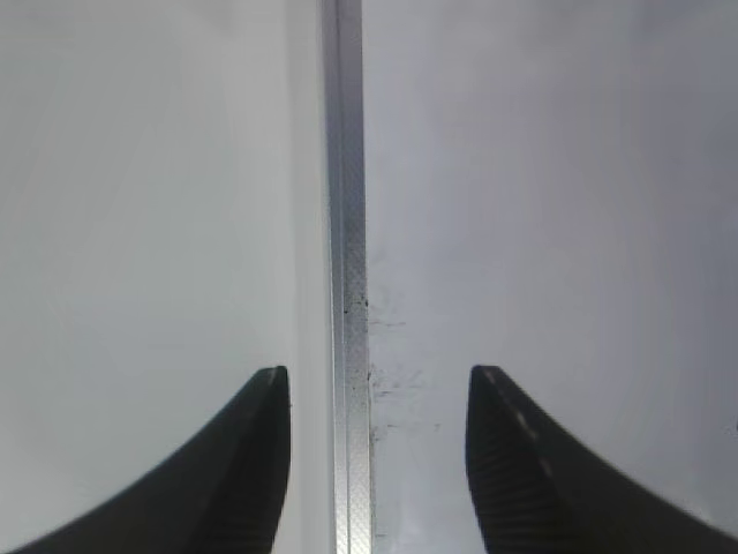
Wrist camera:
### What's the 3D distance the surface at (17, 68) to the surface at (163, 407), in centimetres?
My estimate is 15.8 centimetres.

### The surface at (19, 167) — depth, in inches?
Approximately 9.6 inches.

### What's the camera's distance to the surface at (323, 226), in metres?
0.258 metres.

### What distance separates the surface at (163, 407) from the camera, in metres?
Close to 0.260 metres.

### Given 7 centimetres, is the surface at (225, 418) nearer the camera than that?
No.

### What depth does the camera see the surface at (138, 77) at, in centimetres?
24.5 centimetres, roughly.

